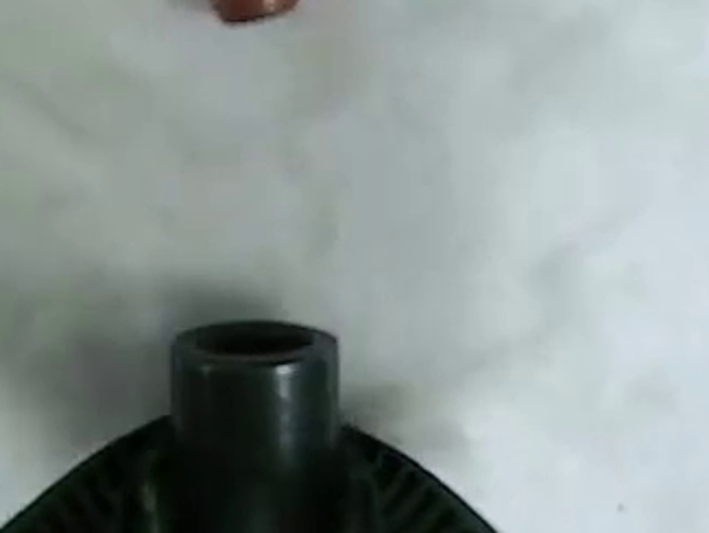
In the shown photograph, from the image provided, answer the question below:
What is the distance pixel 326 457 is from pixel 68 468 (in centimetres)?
2.9

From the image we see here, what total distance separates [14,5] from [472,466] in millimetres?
68

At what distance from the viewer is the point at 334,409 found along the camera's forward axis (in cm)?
10.6

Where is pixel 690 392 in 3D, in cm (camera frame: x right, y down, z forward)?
(3.6, 1.4, 11.1)

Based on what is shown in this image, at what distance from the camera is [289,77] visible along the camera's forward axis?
0.098 meters

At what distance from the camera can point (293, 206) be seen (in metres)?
0.101

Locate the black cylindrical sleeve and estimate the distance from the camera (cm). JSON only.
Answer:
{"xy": [256, 479], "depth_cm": 10.2}

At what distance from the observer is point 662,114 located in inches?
4.00

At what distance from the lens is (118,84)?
0.316ft

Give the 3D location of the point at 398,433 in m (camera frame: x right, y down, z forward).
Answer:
(0.005, 0.019, 0.110)

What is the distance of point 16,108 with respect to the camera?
0.315 ft

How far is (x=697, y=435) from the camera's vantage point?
0.369ft

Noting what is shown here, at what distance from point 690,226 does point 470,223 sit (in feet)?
0.073

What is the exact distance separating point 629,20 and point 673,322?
0.103 ft

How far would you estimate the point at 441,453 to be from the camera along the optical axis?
11.1 cm
